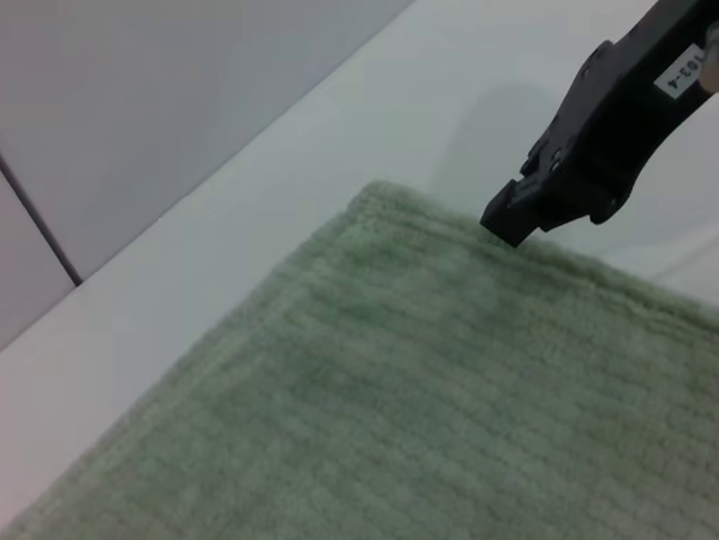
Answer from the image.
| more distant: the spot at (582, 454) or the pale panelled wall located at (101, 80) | The pale panelled wall located at (101, 80) |
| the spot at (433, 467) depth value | 0.319 meters |
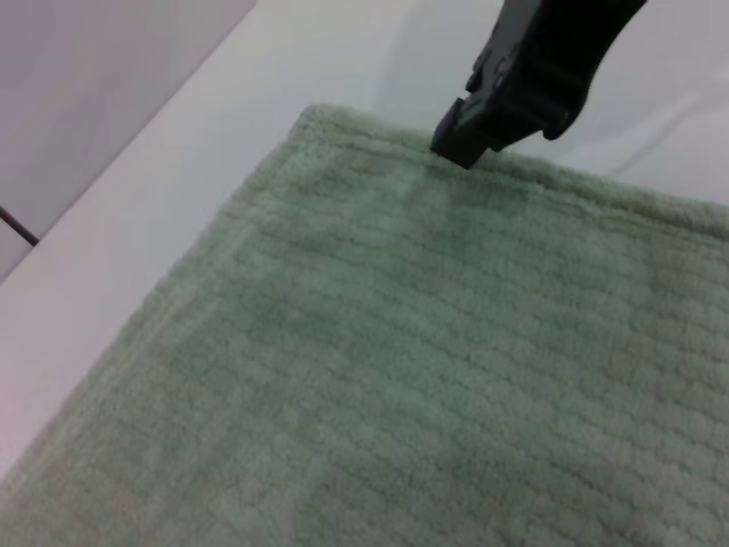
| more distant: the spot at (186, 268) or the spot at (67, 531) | The spot at (186, 268) |
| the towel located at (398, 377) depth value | 0.253 meters |
